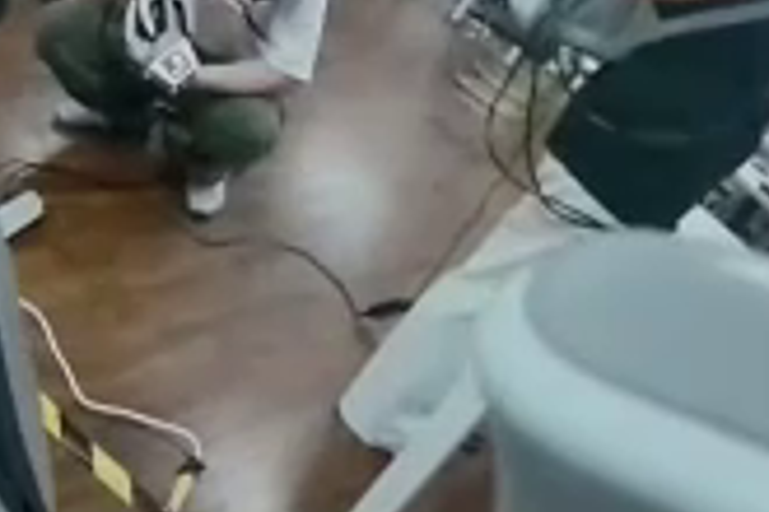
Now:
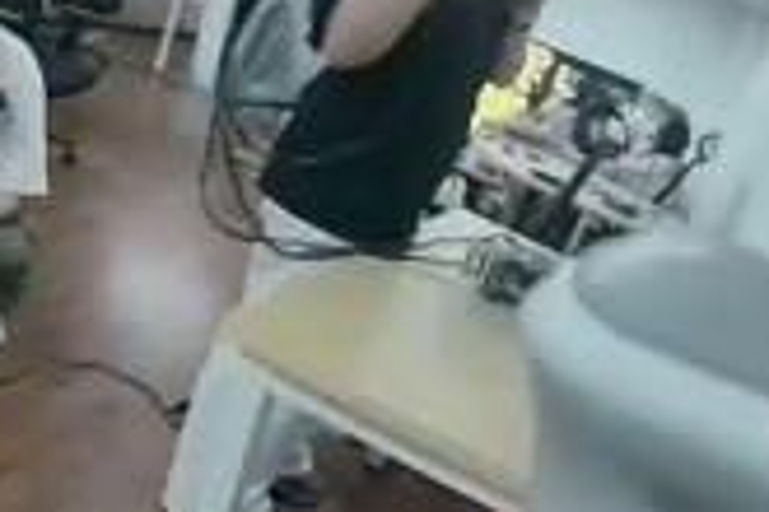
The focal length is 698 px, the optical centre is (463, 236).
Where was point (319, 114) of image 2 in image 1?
[636, 87]
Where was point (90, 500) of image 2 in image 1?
[273, 381]
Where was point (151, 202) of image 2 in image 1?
[369, 103]
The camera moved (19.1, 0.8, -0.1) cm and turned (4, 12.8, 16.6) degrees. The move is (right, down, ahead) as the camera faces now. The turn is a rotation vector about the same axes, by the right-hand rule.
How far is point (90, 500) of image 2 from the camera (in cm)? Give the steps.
In image 1: (273, 381)
Lens distortion: too large to triangulate
Estimated depth ≈ 138.6 cm
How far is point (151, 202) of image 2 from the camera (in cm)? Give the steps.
In image 1: (369, 103)
Lens distortion: too large to triangulate
Estimated depth ≈ 305.9 cm
